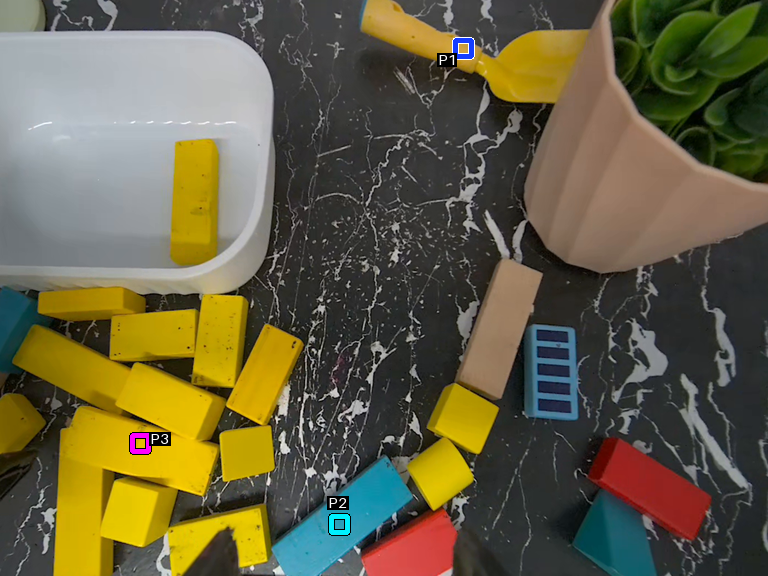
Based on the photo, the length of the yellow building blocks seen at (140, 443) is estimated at 9.4cm.
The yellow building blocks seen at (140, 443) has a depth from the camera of 23.9cm.
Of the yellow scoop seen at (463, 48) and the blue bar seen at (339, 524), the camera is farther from the yellow scoop.
